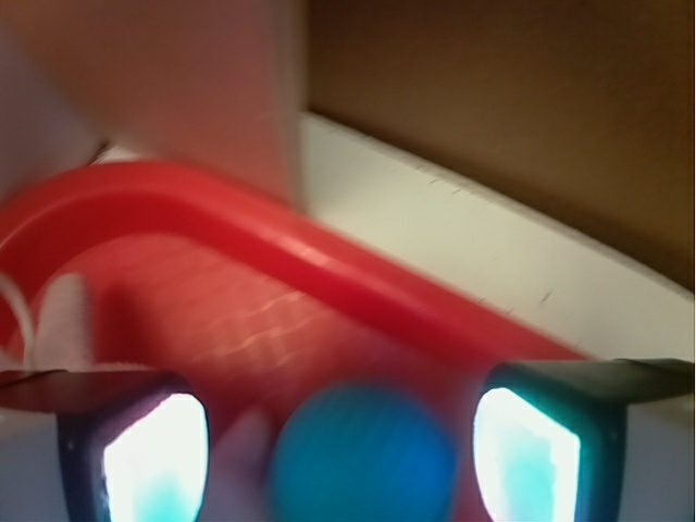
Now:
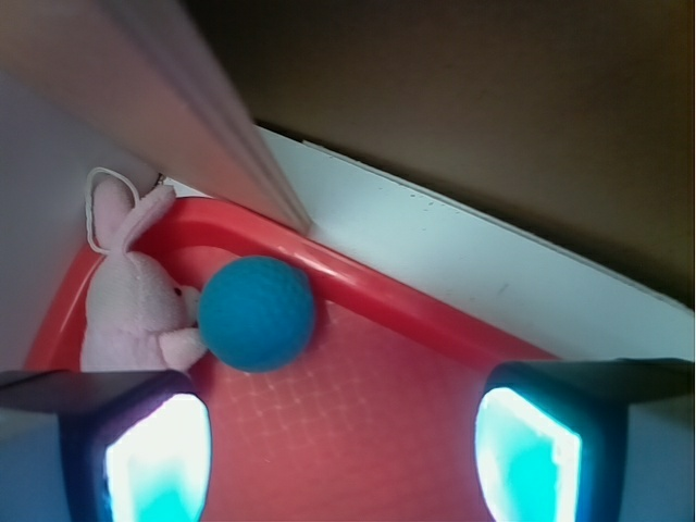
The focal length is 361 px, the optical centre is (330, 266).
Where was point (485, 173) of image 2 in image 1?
[536, 145]
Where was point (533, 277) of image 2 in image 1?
[579, 284]
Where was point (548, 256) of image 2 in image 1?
[593, 259]
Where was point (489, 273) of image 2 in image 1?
[529, 278]
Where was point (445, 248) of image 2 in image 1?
[475, 246]
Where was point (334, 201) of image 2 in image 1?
[336, 184]
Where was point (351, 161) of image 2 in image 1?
[358, 138]
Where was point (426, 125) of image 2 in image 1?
[475, 70]
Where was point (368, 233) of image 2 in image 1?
[379, 224]
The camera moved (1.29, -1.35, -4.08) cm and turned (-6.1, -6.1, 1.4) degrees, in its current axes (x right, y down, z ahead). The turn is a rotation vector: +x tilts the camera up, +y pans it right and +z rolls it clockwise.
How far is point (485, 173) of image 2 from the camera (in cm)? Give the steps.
Same point in image 1: (536, 145)
Lens distortion: too large to triangulate
Depth ≈ 13.4 cm
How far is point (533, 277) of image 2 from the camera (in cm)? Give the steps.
Same point in image 1: (579, 284)
Lens distortion: too large to triangulate
Depth ≈ 15.5 cm
